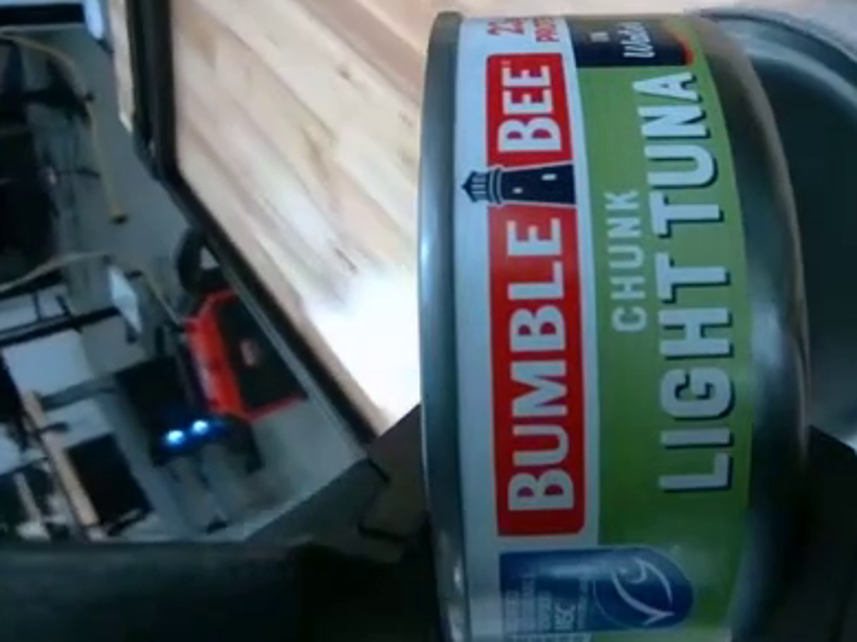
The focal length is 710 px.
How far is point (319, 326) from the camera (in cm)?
69.3
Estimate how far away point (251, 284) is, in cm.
76.4
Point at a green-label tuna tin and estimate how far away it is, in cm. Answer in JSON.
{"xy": [611, 315], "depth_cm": 6.1}
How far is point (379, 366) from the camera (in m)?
0.62
